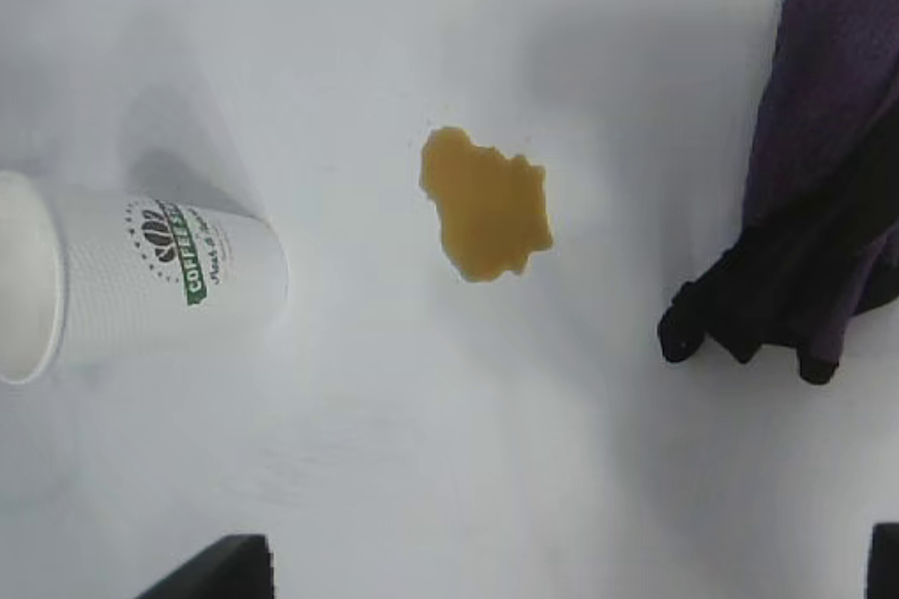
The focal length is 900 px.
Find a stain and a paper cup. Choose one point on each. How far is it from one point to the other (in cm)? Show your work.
Stain: at (486, 197), depth ≈ 36.1 cm
Paper cup: at (94, 276), depth ≈ 34.3 cm
Difference in the image plane ≈ 14.9 cm
Depth difference = 36.1 − 34.3 = 1.8 cm
Straight-line distance = √(difference in the image plane² + depth difference²) = √(14.9² + 1.8²) = 15.0 cm
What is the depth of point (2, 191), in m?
0.341
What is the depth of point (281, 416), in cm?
44.2
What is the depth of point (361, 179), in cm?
40.0
